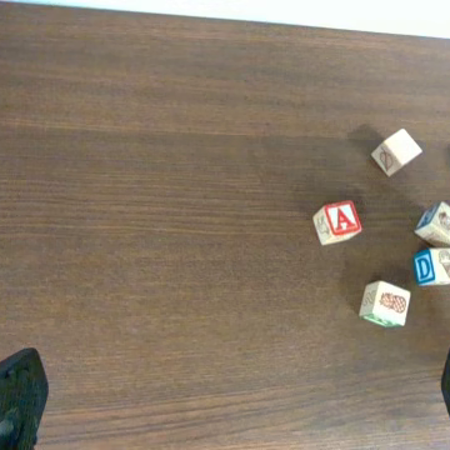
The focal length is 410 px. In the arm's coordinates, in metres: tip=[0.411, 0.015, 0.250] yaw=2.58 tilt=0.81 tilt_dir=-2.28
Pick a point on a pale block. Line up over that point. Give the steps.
Pale block: pixel (398, 150)
Where the gripper would land: (197, 369)
Offset right in the image ≈ 0.188 m
Offset up in the image ≈ 0.208 m
Image right, in the arm's axes = (cos(yaw), sin(yaw)) = (cos(2.58), sin(2.58)) = (-0.846, 0.533)
Image up, in the arm's axes = (-sin(yaw), cos(yaw)) = (-0.533, -0.846)
Move = offset right × image right + offset up × image up = 0.188 × (-0.846, 0.533) + 0.208 × (-0.533, -0.846) = (-0.270, -0.076) m
Goal = tip + move = (0.411, 0.015) + (-0.270, -0.076) = (0.141, -0.061) m
Distance to move = √((-0.270)² + (-0.076)²) = 0.280 m
Lined up already (within 0.02 m)? 0.280 ≥ 0.02, so no
